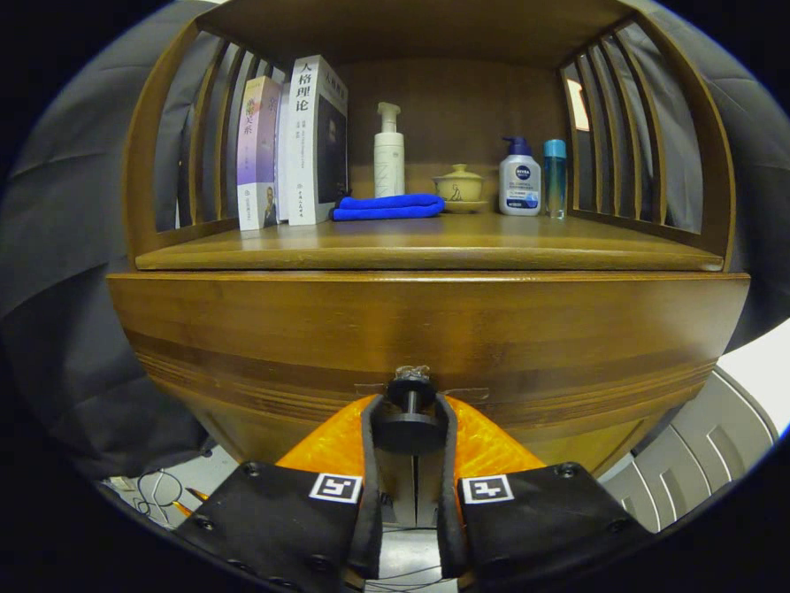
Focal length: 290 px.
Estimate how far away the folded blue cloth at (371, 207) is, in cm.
34.0
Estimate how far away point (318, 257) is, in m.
0.144
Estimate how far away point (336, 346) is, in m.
0.152
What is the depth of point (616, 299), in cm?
13.3
